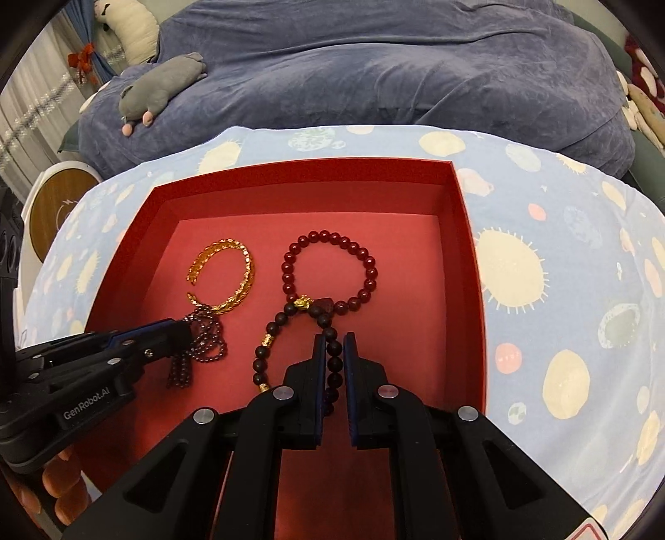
1. Is pixel (220, 335) at a shallower depth than pixel (468, 374)?
A) No
B) Yes
A) No
2. camera distance: pixel (191, 267) less than pixel (376, 314)?
A) No
B) Yes
A) No
3. Distance from pixel (220, 335) to pixel (481, 186)?
A) 485 millimeters
B) 113 millimeters
C) 234 millimeters
C) 234 millimeters
4. Who's closer to the camera, pixel (481, 186) or pixel (545, 253)?
A) pixel (545, 253)
B) pixel (481, 186)
A) pixel (545, 253)
5. How far is pixel (332, 308) from me, looking through this camera?
A) 150 millimeters
B) 293 millimeters
A) 150 millimeters
6. What's the straight distance from pixel (332, 308) over to pixel (376, 314)?
A) 15 millimeters
B) 8 millimeters
C) 26 millimeters
C) 26 millimeters
